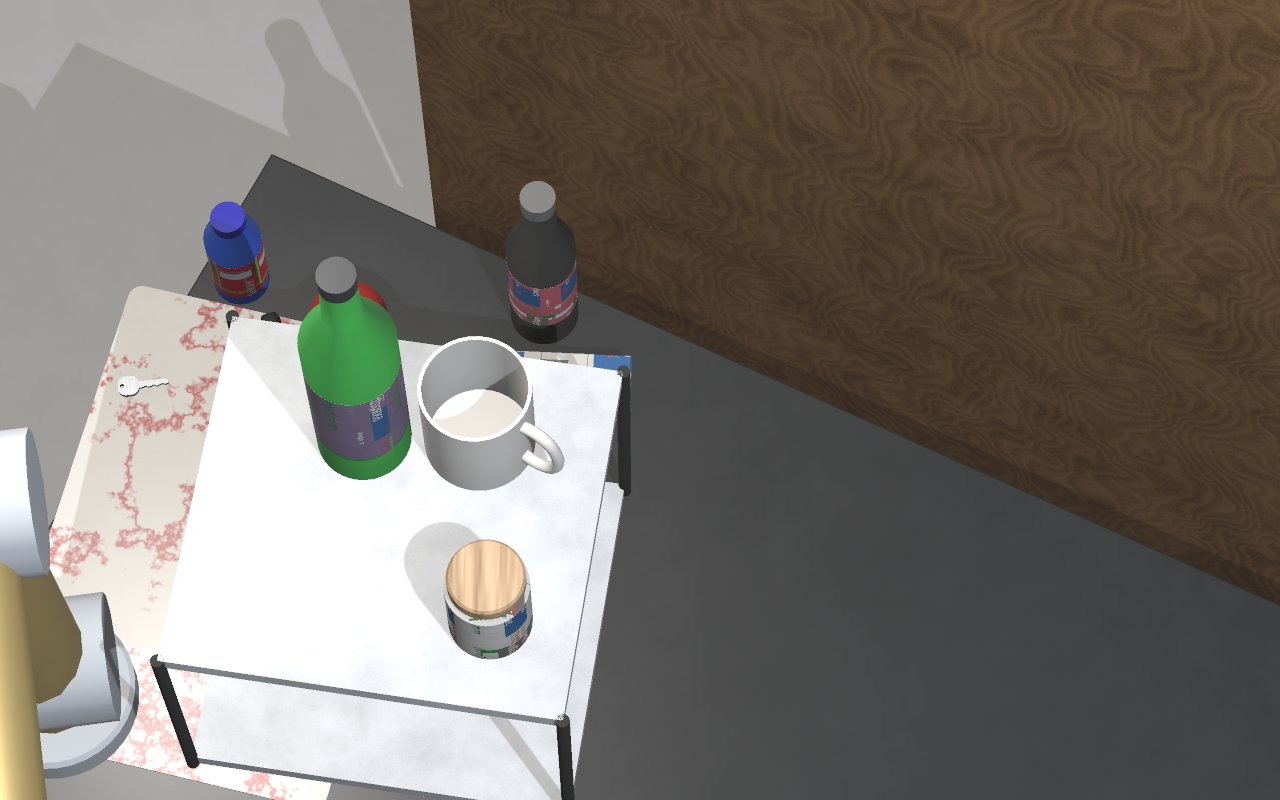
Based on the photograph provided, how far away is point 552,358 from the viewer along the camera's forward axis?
327.4cm

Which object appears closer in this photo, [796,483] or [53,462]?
[796,483]

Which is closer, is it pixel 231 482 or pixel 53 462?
pixel 231 482

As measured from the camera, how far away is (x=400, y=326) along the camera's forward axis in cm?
333.7

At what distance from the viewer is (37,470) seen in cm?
273.7

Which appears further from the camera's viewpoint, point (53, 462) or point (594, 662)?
point (53, 462)

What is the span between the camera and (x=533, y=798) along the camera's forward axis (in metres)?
3.15

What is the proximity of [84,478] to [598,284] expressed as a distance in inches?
35.13

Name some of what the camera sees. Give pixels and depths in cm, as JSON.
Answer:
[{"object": "mug", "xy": [481, 415], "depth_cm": 301.7}]

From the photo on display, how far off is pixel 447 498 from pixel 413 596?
0.09 meters

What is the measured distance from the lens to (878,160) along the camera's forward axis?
3476mm

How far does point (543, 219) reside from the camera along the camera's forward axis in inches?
123.47

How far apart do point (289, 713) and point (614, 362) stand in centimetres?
41.6

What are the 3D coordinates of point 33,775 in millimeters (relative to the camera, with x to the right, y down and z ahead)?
(-428, 265, 2655)

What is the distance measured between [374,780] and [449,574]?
1.168 feet

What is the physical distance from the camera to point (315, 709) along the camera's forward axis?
10.422 ft

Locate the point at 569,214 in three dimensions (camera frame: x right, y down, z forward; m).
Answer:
(-0.073, -0.193, 3.906)

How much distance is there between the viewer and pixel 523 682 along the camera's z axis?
115.40 inches
